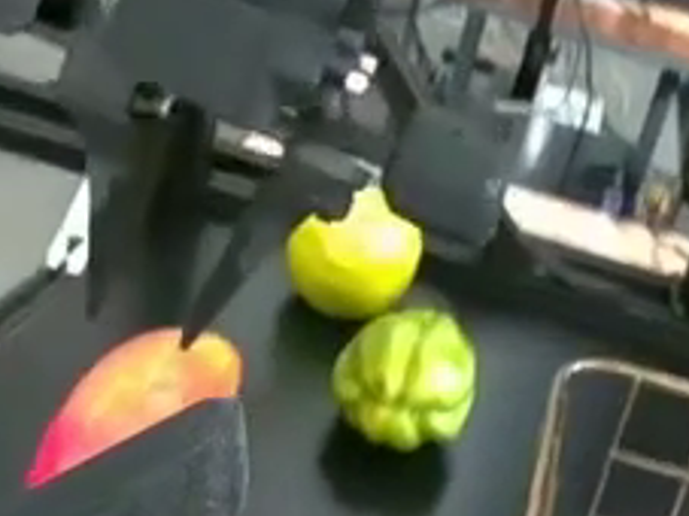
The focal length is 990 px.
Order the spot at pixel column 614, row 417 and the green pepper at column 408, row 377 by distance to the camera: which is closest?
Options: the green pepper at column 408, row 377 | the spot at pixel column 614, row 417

the green pepper at column 408, row 377

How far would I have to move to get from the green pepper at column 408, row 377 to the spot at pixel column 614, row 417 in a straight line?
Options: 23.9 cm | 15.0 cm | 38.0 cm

15.0 cm

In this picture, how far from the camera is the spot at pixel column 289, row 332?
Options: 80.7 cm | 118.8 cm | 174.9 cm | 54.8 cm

54.8 cm

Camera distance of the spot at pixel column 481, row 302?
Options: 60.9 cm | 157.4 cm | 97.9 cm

60.9 cm

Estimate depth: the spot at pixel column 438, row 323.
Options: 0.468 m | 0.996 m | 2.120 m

0.468 m

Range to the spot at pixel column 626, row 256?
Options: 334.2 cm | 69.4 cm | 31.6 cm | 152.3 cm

69.4 cm

